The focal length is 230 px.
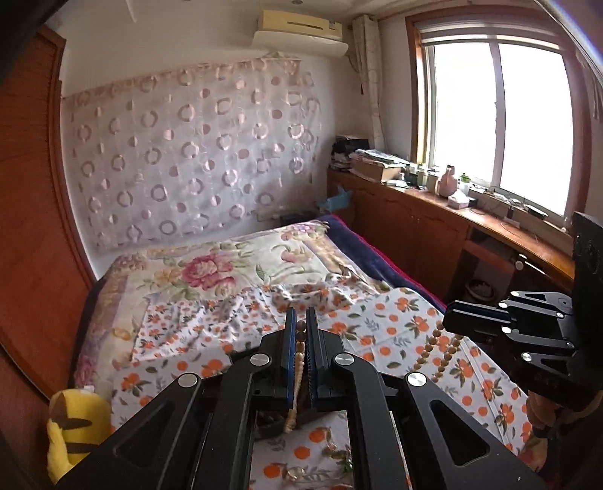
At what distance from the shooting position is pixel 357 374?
71 mm

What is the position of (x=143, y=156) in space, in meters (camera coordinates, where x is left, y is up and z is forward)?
(1.284, 0.813, 1.435)

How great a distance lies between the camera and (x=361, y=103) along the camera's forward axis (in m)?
1.89

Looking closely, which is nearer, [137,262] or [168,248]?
[137,262]

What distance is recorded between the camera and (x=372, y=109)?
1.75m

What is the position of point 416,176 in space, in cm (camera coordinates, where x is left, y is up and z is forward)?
(-94.7, 65.9, 166.4)

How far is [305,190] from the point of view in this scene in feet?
7.22

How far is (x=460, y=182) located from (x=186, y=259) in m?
1.87

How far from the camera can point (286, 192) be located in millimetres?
2133

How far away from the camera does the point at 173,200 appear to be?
1723mm

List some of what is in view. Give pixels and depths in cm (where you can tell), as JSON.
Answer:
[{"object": "cluttered wooden counter", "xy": [433, 196], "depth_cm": 141.3}, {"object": "yellow plush toy", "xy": [75, 426]}, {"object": "necklace", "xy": [300, 349]}]

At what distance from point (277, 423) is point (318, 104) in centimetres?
232.2

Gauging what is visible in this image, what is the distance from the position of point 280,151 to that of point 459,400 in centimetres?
209.7

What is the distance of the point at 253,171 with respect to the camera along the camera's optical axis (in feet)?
6.35

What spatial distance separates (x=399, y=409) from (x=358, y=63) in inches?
99.70

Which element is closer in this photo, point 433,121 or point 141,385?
point 141,385

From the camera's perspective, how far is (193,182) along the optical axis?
1.74 meters

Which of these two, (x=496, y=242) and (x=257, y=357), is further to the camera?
(x=496, y=242)
